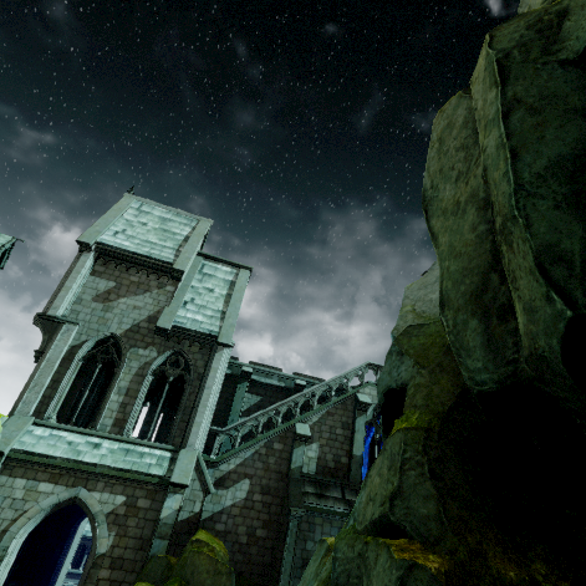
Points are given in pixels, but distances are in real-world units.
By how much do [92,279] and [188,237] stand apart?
5.90m

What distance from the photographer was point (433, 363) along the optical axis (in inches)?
278

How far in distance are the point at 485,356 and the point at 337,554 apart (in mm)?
3754

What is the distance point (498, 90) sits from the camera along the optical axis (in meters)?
4.43

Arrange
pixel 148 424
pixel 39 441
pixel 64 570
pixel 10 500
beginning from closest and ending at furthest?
pixel 10 500, pixel 39 441, pixel 148 424, pixel 64 570

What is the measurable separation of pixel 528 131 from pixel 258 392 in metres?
22.1

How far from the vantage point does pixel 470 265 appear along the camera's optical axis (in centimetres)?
494

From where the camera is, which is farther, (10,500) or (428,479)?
(10,500)

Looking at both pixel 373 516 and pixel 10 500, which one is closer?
pixel 373 516

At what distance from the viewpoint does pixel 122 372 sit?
783 inches

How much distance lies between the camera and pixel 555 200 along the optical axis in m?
3.43

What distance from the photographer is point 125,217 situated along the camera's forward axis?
2456 cm

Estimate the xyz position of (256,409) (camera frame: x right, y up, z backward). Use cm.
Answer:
(-193, -663, -2376)

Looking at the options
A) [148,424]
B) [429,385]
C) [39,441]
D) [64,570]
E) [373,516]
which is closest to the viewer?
[373,516]

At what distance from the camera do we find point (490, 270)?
458 centimetres

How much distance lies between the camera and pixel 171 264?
22305 millimetres

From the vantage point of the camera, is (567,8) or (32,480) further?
(32,480)

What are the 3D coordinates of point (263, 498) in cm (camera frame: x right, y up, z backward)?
(-127, -952, -1960)

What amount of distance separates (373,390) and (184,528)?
37.3 ft

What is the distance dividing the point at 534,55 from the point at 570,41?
369mm

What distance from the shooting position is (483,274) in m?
4.69

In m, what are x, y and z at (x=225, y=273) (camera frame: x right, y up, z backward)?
(-4.11, 1.36, -25.66)

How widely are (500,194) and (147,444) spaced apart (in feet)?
60.7
